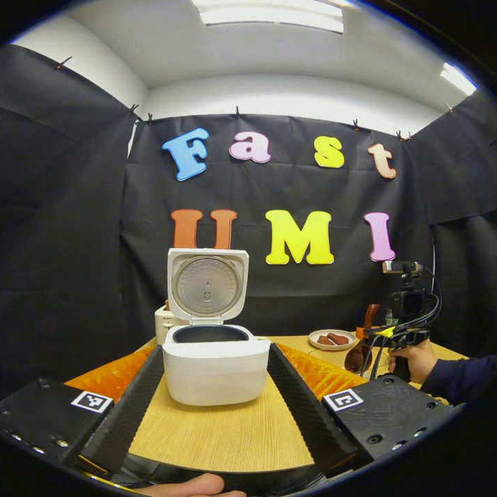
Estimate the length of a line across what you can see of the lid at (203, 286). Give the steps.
Physical span ≈ 22.6 cm
Edge pixels: (168, 286), (246, 286)
Span in pixels = 246 - 168 = 78 px
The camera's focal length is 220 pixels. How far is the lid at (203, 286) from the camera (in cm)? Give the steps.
Depth = focal length * physical span / span in pixels = 220 * 22.6 / 78 = 63.7 cm
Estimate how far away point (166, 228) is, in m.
1.063
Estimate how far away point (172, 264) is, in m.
0.586
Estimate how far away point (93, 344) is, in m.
0.799
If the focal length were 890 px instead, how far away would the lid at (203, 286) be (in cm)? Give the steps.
Depth = focal length * physical span / span in pixels = 890 * 22.6 / 78 = 257.9 cm
